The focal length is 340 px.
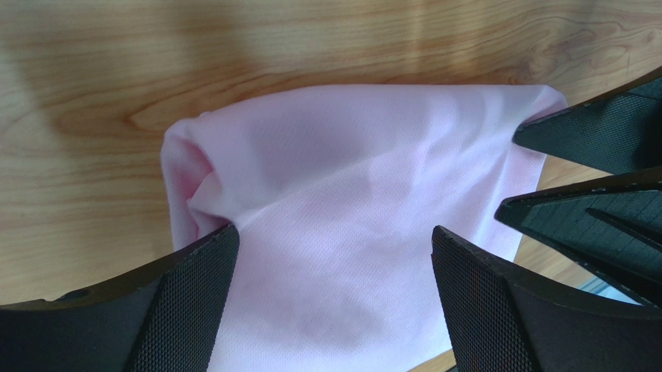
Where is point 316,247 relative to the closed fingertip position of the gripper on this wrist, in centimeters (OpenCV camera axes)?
(-1.0, 1.3, 3.3)

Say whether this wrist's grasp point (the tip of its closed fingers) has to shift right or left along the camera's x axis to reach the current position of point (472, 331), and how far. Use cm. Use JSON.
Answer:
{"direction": "right", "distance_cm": 4.3}

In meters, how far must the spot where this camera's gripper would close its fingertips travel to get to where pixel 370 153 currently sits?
0.04

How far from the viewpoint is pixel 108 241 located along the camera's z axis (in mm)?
137

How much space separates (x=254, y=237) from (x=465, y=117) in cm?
12.7

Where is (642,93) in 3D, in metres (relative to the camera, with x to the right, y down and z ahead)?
(0.170, -0.053, 0.184)

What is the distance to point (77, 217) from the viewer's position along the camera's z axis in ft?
0.42

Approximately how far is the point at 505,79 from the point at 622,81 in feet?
0.51

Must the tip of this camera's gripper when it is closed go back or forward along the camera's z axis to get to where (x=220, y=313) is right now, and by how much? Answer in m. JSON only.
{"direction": "back", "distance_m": 0.024}

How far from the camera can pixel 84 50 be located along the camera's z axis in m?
0.10

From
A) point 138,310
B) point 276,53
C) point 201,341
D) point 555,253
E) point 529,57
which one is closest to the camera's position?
point 138,310

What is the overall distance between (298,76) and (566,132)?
6.92 inches

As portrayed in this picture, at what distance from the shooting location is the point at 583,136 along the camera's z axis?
0.680 feet

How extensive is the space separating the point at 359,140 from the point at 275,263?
77 mm

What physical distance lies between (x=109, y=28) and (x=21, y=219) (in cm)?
7.6

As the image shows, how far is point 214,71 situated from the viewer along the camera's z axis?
0.412ft

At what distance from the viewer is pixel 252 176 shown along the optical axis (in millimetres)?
137

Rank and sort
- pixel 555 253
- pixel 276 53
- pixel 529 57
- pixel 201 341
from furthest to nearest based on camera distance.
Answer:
pixel 555 253, pixel 529 57, pixel 276 53, pixel 201 341

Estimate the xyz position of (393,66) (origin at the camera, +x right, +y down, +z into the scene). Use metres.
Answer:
(0.028, -0.059, 0.163)

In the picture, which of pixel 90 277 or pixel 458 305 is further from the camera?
pixel 90 277

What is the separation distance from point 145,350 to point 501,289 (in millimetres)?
88

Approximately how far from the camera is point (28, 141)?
0.357ft

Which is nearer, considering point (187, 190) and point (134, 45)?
point (134, 45)

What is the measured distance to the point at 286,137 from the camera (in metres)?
0.14

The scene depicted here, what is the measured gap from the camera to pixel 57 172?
11.7 centimetres

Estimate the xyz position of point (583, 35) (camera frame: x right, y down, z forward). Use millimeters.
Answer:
(166, -103, 223)
